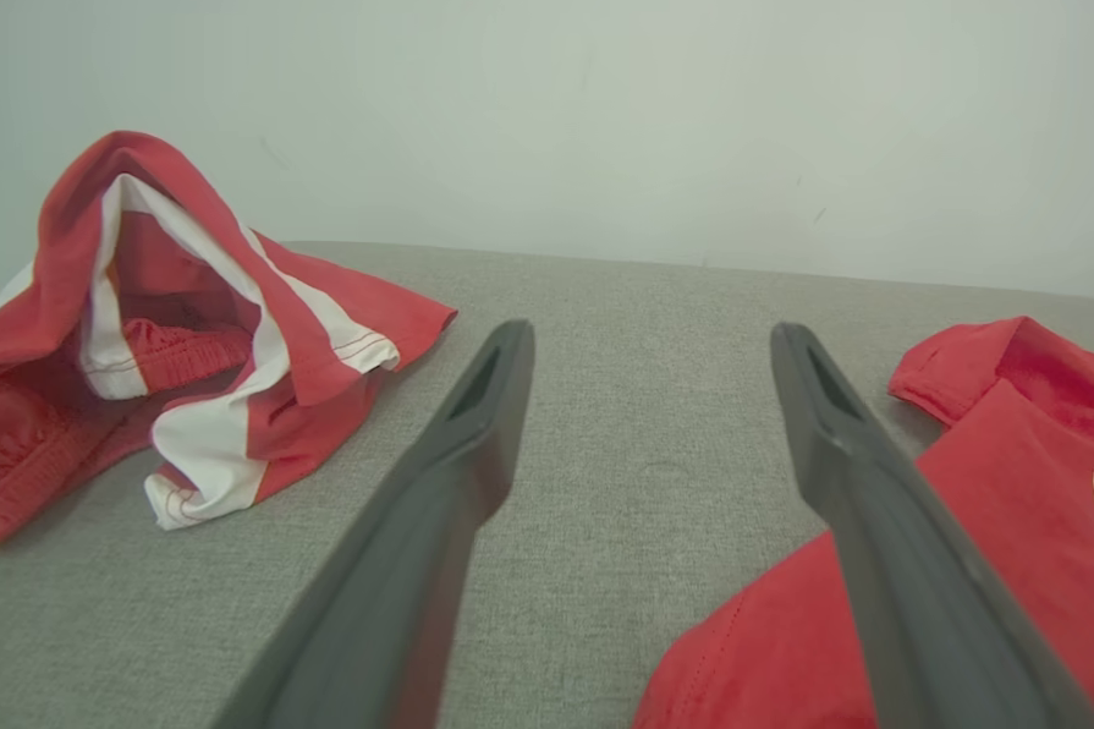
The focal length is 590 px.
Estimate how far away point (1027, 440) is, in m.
0.263
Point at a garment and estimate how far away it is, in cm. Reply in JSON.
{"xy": [175, 338], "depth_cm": 24.6}
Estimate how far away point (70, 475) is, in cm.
23.1
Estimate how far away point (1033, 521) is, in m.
0.239
